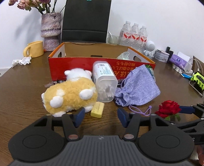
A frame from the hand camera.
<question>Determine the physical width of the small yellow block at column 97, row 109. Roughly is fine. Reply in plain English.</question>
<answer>Somewhere near 2 cm.</answer>
